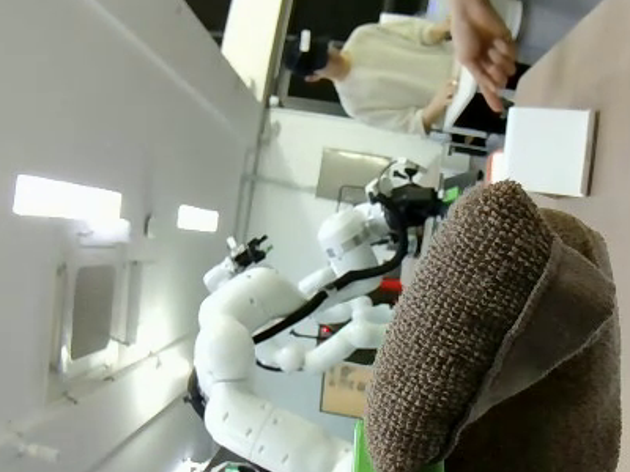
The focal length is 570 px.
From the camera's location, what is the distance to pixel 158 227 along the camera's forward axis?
3791mm

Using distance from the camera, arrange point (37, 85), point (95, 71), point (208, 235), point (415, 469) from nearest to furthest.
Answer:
point (415, 469) → point (37, 85) → point (95, 71) → point (208, 235)

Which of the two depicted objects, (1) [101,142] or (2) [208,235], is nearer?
(1) [101,142]

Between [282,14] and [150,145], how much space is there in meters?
2.230

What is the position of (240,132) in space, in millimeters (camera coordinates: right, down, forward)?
(-699, -953, 5256)

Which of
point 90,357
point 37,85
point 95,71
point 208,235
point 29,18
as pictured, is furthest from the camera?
point 208,235

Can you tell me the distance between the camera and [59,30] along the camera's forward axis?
234.6 centimetres

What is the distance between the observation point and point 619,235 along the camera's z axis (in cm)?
53.1

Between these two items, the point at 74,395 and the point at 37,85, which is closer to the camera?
the point at 37,85

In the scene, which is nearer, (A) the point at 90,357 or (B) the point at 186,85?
(A) the point at 90,357

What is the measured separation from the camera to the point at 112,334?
324.8cm

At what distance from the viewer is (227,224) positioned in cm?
519.1

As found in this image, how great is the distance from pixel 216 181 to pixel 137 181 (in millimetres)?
1431

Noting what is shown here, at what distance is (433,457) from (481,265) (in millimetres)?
43

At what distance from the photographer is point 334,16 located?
16.629 ft

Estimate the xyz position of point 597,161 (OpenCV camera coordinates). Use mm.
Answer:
(328, -93, 616)

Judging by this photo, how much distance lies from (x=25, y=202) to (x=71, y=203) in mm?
377

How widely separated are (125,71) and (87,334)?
1451mm

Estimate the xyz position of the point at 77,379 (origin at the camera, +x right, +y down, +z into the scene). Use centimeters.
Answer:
(-131.0, 75.8, 290.7)

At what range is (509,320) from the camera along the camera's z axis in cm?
11.4

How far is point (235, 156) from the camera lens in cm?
521.4

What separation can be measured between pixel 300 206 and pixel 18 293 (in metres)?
3.400

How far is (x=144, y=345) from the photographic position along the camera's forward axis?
3.723 m
